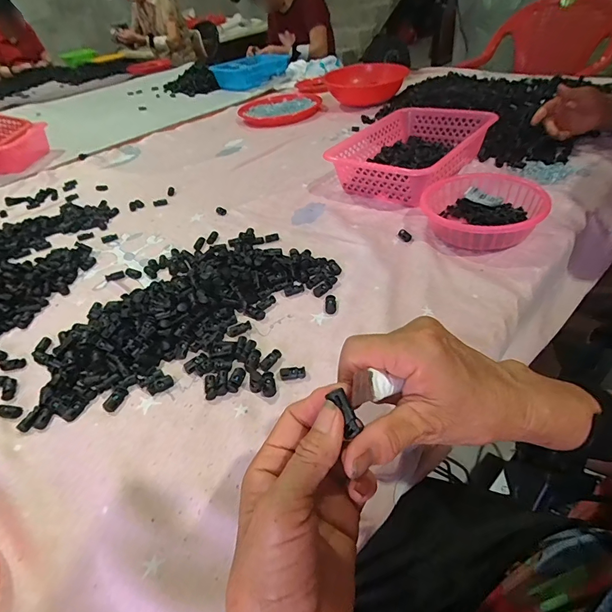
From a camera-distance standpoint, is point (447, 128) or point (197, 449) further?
point (447, 128)

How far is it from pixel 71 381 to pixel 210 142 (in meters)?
0.784

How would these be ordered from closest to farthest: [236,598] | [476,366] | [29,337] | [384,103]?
1. [236,598]
2. [476,366]
3. [29,337]
4. [384,103]

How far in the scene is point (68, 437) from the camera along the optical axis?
397 mm

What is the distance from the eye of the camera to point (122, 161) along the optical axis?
1.006 m

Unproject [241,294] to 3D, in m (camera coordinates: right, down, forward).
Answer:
(-0.083, -0.016, 0.513)

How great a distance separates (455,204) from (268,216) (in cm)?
31.6

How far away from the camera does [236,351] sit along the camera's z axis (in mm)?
447

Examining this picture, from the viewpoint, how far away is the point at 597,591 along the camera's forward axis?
227mm

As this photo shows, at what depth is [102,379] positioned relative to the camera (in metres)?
0.444

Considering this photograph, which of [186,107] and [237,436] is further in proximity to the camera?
[186,107]

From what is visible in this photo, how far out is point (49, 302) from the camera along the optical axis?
22.83 inches

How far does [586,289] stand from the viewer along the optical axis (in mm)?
549

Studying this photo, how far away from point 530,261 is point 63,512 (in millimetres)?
579

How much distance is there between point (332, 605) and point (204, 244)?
0.542m

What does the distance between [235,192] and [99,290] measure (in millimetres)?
320

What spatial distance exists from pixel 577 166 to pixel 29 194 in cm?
111.1

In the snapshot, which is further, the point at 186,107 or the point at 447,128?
the point at 186,107

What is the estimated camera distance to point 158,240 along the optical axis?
0.681 meters

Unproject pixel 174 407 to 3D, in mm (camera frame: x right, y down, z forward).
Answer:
(-137, 105, 413)

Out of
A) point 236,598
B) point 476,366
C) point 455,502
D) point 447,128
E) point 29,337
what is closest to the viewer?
point 236,598

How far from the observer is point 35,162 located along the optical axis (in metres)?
1.106

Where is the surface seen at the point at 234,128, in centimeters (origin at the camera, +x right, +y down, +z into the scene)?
(-19.8, -49.5, 108.7)
